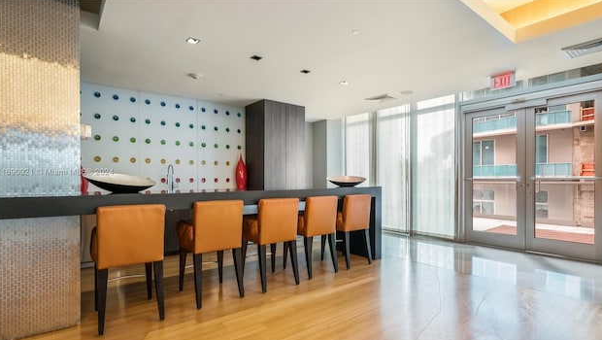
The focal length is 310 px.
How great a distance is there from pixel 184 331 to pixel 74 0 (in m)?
2.61

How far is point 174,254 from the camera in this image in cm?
466

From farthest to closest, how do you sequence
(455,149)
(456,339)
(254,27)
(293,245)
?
(455,149) > (293,245) > (254,27) > (456,339)

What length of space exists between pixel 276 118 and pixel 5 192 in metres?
3.74

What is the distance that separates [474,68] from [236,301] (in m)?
3.63

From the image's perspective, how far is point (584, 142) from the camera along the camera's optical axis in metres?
4.23

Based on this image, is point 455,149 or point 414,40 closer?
point 414,40

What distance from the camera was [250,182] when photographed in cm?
547

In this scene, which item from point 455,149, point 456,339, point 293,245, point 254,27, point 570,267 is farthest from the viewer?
point 455,149

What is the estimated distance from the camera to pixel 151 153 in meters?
4.69

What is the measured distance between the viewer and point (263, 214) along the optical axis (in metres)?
2.97

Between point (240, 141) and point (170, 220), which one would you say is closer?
point (170, 220)

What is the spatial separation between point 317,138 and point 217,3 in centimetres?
511

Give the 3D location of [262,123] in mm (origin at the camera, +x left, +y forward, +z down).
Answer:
(644, 5192, -775)

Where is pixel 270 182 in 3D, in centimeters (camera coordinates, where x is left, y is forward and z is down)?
(52, 527, 21)

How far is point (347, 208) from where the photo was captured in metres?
3.78

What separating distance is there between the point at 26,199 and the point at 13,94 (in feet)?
2.46

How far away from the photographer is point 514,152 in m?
4.85

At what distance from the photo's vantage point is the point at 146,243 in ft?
7.61

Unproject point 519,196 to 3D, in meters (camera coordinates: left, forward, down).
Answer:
(-3.36, 4.73, 0.41)

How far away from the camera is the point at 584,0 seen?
9.97ft

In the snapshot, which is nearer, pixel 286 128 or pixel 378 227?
pixel 378 227

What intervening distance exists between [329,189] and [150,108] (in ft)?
9.93
